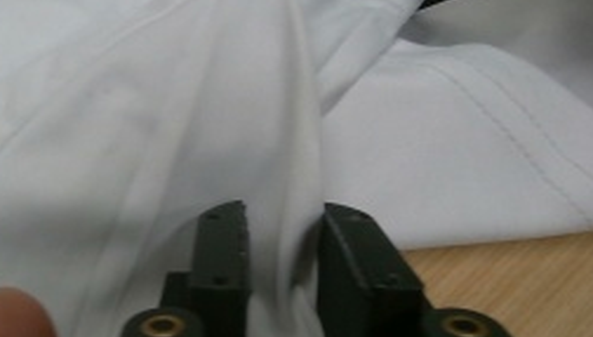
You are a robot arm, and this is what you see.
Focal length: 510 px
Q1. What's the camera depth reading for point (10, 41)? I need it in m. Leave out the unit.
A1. 0.120

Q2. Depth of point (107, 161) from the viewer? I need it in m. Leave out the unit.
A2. 0.094

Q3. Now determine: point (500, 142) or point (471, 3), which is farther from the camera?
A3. point (471, 3)

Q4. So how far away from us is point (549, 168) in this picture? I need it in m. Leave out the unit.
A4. 0.124

